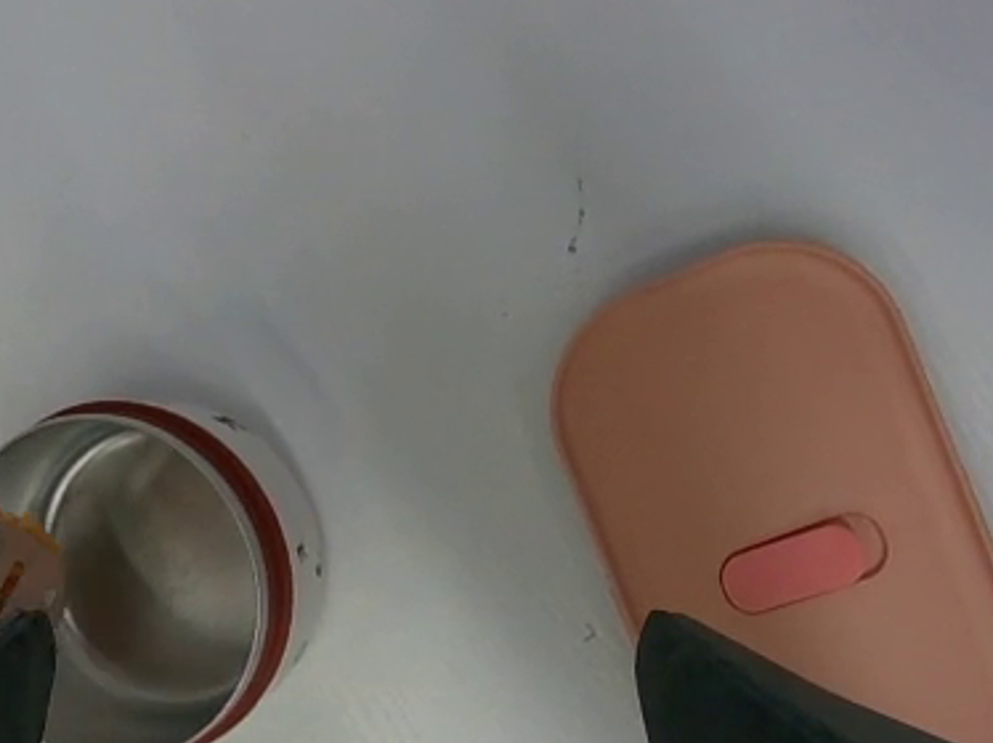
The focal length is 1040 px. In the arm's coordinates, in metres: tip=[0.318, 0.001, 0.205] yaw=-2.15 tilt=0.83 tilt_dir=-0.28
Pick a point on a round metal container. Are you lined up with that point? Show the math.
Round metal container: pixel (179, 518)
Spot straight below the gripper: (535, 514)
Gap right in the picture ≈ -0.121 m
Gap up in the picture ≈ -0.003 m
Picture right, in the arm's axes = (cos(yaw), sin(yaw)) = (cos(-2.15), sin(-2.15)) = (-0.547, -0.837)
Picture up, in the arm's axes = (-sin(yaw), cos(yaw)) = (0.837, -0.547)
Move = gap right * picture right + gap up * picture up = -0.121 * (-0.547, -0.837) + (-0.003) * (0.837, -0.547) = (0.064, 0.103) m
Target = tip + move = (0.318, 0.001) + (0.064, 0.103) = (0.382, 0.104) m
Distance to move = sqrt(0.064^2 + 0.103^2) = 0.121 m
Lined up (within 0.02 m)? 0.121 >= 0.02, so no
